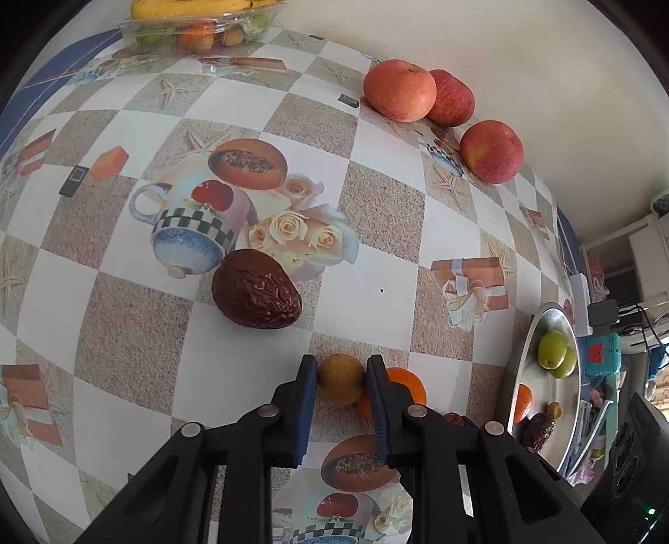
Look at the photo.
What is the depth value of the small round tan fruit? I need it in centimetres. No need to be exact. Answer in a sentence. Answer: The camera is separated from the small round tan fruit by 12 centimetres.
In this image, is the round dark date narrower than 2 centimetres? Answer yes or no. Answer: No.
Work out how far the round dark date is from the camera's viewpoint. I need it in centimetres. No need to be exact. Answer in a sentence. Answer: The image puts the round dark date at a depth of 10 centimetres.
